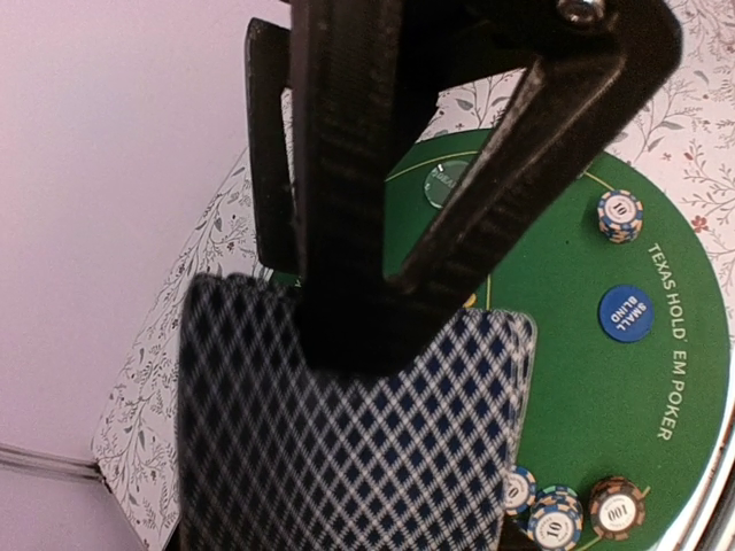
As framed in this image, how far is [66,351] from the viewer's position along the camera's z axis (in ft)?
1.538

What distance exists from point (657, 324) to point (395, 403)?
306mm

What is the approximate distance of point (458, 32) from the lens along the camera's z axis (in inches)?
3.36

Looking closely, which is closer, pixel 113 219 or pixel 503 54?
pixel 503 54

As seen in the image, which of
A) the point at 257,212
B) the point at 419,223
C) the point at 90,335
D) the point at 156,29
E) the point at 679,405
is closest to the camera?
the point at 257,212

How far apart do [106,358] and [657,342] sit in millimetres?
713

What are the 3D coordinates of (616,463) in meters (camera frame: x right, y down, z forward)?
(0.189, 0.145, 0.229)

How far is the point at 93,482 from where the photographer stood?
504 mm

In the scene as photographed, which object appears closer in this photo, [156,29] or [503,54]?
[503,54]

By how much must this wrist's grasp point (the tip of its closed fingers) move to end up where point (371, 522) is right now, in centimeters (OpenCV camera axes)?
(0.1, -1.3, -4.1)

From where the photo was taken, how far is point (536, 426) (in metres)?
0.270

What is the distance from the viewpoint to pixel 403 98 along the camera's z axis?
0.117m

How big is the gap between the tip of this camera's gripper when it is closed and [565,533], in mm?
226

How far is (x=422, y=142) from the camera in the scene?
1.466 feet

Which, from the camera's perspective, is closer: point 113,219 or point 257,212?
point 257,212

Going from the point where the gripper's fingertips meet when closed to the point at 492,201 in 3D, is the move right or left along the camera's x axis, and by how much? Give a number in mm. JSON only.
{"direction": "right", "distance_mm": 18}

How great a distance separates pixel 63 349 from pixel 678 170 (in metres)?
0.813

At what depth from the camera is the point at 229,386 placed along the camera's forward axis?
1.94 inches

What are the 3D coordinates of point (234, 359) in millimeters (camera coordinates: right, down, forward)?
(-17, 12, 50)

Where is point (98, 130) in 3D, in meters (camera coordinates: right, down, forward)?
(-0.367, -0.194, 0.429)

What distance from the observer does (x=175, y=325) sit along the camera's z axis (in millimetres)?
524

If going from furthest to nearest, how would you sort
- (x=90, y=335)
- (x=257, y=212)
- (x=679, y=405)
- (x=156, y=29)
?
(x=90, y=335), (x=156, y=29), (x=679, y=405), (x=257, y=212)

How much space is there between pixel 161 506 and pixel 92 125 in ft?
1.701

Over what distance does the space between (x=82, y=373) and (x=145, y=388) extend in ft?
0.407

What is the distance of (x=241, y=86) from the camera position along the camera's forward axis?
22.97 inches

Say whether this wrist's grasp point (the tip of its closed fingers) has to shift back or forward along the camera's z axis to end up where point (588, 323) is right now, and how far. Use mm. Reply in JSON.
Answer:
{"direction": "forward", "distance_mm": 190}

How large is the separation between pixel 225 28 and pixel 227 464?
65.9 cm
